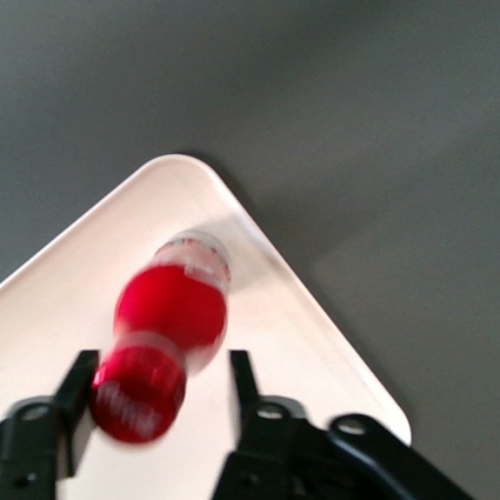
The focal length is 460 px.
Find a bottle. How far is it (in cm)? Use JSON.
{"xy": [172, 315], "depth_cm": 16.6}
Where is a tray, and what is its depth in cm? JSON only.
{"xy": [17, 337], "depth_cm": 32.0}
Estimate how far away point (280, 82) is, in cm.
29.1
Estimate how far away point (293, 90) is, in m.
0.29
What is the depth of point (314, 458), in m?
0.10
